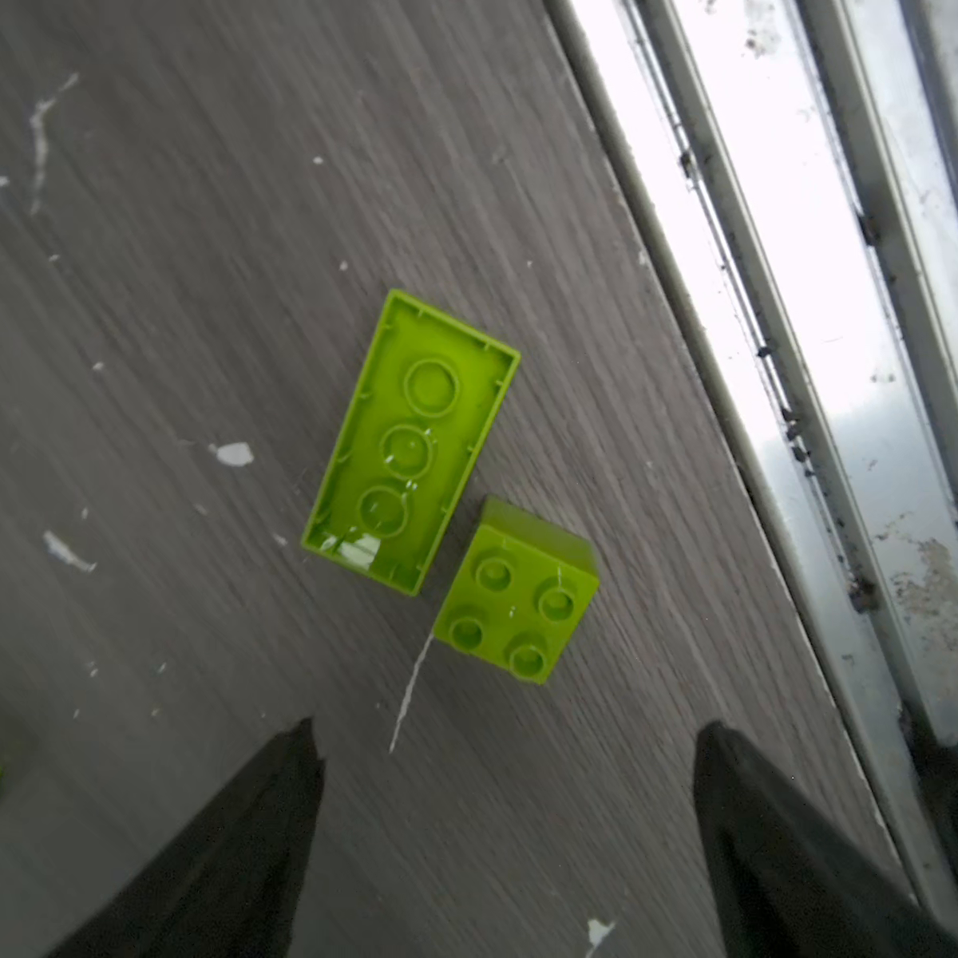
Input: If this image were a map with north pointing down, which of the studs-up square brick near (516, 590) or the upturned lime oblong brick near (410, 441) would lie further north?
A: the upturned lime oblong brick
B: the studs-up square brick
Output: B
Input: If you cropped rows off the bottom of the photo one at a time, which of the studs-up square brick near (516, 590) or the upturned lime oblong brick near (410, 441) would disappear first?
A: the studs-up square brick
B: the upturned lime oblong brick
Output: A
